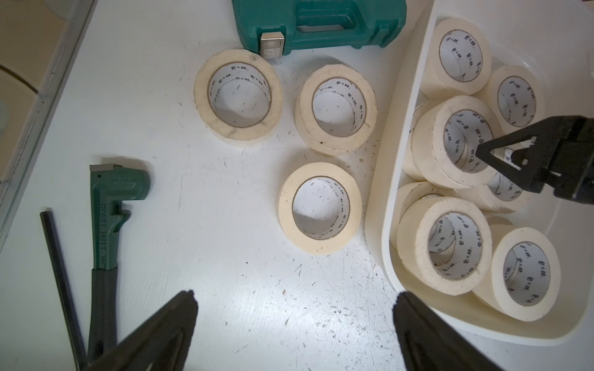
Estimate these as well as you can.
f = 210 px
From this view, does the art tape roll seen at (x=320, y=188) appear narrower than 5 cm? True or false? False
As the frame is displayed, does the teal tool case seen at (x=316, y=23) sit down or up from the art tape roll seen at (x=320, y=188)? Up
